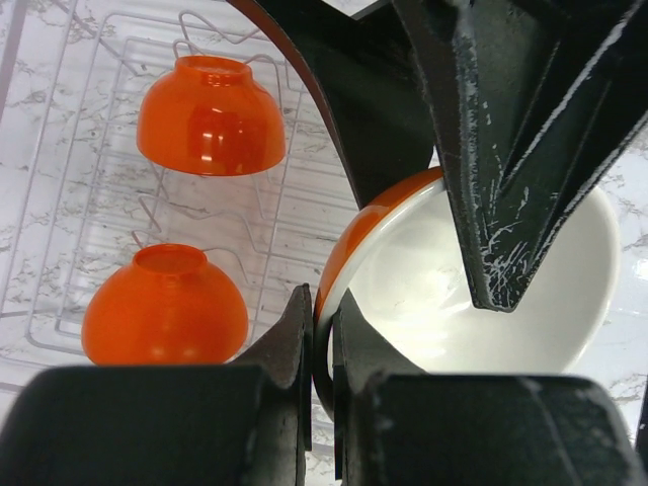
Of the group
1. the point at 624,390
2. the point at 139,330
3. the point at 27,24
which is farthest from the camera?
the point at 27,24

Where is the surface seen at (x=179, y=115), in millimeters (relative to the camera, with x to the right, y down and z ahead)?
(-98, -84, 259)

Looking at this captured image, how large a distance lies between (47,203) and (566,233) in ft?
1.389

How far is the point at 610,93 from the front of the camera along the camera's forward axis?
0.093m

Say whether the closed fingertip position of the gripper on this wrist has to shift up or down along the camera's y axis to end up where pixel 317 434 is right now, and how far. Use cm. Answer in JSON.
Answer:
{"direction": "down", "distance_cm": 2.4}

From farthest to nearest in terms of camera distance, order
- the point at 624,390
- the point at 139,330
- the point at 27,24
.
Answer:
1. the point at 27,24
2. the point at 624,390
3. the point at 139,330

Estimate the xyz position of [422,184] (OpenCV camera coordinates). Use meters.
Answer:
(0.026, -0.017, 0.112)

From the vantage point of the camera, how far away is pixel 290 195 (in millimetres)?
370

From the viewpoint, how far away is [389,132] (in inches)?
6.16

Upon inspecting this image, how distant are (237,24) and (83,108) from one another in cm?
16.9

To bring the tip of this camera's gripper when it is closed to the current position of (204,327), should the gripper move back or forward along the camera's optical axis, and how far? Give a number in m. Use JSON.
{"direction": "forward", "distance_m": 0.107}

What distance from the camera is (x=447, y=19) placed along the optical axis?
0.247 feet

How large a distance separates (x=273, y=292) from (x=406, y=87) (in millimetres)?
249

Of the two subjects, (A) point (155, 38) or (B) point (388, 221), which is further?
(A) point (155, 38)

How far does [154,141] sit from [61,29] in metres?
0.235

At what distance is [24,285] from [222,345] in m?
0.239

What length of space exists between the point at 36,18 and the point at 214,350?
0.380m

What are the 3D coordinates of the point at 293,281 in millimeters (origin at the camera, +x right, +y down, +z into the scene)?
(-34, 35, 365)

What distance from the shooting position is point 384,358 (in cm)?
8.1

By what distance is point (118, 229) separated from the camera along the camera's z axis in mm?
370

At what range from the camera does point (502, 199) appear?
0.321 ft

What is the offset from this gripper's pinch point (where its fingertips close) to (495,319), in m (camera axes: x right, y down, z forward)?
(0.074, 0.014, 0.023)

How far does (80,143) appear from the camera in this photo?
0.376 m

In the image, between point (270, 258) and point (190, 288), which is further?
point (270, 258)

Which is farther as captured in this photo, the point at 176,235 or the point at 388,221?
the point at 176,235

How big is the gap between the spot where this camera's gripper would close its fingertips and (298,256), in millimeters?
219

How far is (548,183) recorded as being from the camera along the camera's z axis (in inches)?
3.95
